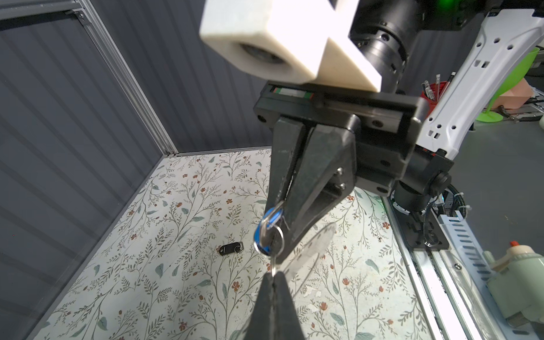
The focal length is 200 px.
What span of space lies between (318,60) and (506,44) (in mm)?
386

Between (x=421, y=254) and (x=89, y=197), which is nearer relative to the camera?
(x=421, y=254)

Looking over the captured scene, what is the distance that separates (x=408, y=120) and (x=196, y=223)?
50.8 cm

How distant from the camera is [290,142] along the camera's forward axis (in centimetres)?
11.8

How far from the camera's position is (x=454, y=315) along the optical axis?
0.988 ft

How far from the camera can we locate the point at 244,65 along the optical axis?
0.071 m

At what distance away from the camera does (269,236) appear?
0.378 feet

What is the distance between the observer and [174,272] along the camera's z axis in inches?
16.85

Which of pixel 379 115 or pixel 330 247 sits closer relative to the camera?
pixel 379 115

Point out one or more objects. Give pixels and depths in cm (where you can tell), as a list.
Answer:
- blue tag (267,222): 11.6 cm
- small silver key (273,266)

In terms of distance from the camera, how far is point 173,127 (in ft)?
2.494

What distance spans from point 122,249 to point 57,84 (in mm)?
400

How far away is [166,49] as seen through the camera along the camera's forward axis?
57.9 cm

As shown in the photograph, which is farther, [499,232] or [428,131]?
[499,232]

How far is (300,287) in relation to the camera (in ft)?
1.194

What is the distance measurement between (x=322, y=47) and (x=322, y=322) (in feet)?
1.244

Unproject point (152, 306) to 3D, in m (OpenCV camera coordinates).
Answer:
(-0.233, 0.248, 0.387)

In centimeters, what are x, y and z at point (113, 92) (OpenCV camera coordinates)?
(-48.7, -22.2, 60.9)
